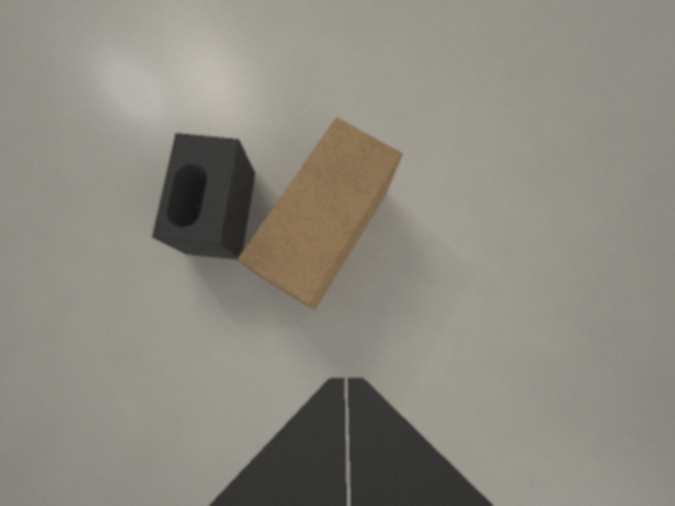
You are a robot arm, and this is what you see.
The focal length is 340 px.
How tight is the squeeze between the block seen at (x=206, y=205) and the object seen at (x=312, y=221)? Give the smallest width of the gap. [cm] 2.1 centimeters.
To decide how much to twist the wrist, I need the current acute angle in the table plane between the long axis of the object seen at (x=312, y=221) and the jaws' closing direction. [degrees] 58 degrees.
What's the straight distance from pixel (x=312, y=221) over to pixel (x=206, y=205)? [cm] 7.9 centimeters.
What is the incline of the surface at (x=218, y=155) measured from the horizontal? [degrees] 0 degrees.
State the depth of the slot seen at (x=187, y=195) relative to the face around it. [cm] 4.6 centimeters.
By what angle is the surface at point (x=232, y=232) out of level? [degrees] 90 degrees.
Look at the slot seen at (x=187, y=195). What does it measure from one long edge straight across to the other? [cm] 2.4 centimeters.
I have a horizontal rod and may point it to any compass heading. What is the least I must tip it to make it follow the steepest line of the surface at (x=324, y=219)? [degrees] 0 degrees.
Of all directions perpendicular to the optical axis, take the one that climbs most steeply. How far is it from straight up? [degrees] 77 degrees.
